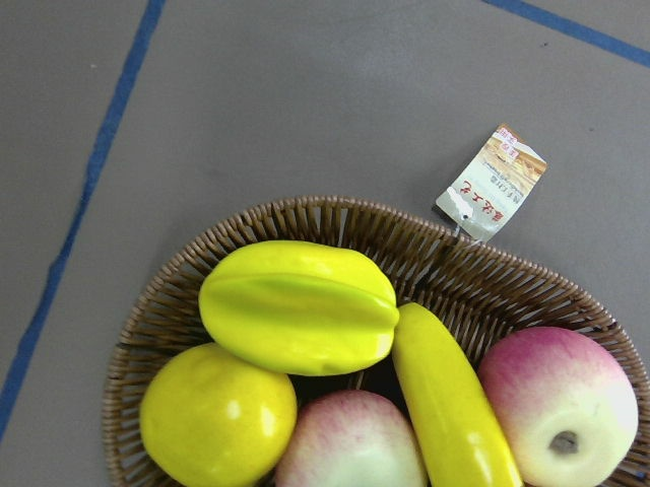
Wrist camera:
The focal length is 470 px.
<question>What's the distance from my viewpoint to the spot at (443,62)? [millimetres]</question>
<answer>304 mm</answer>
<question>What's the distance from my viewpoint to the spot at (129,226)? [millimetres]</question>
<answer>286 mm</answer>
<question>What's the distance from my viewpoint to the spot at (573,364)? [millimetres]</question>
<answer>231 mm</answer>
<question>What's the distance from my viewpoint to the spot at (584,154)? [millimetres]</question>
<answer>312 mm</answer>
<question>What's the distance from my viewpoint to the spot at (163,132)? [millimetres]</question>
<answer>289 mm</answer>
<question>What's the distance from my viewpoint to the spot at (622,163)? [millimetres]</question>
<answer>314 mm</answer>
